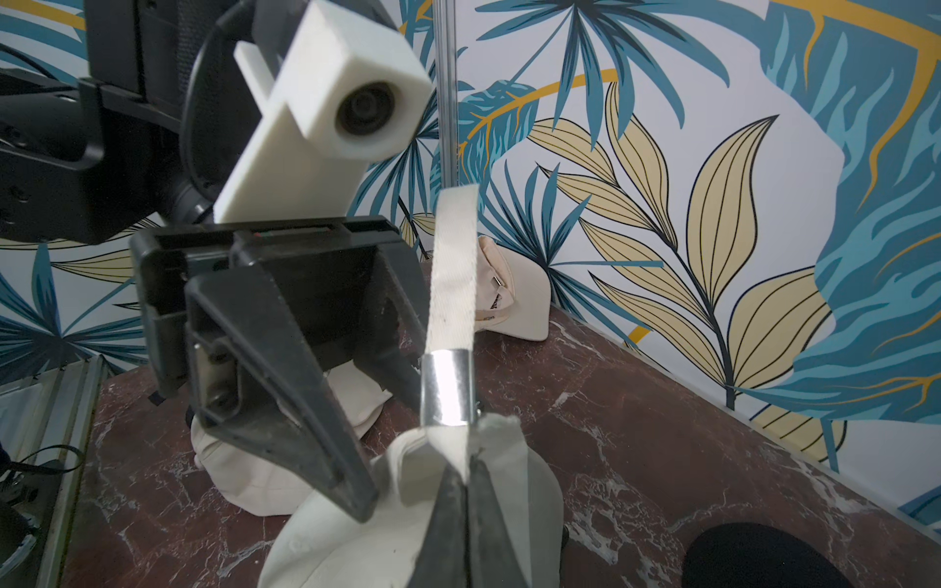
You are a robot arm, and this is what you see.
Q: will need to grip the silver buckle at pixel x=447, y=388, how wide is it
Reply in plain English.
A: About 0.6 inches, judging by the image.
Q: Tell me the distance from the viewpoint to the silver buckle at pixel x=447, y=388. Reply in plain English.
A: Approximately 3.7 inches.
Q: Need depth of the cream strap at pixel x=457, y=265 from the camera. Reply in plain English.
A: About 4.2 inches from the camera.
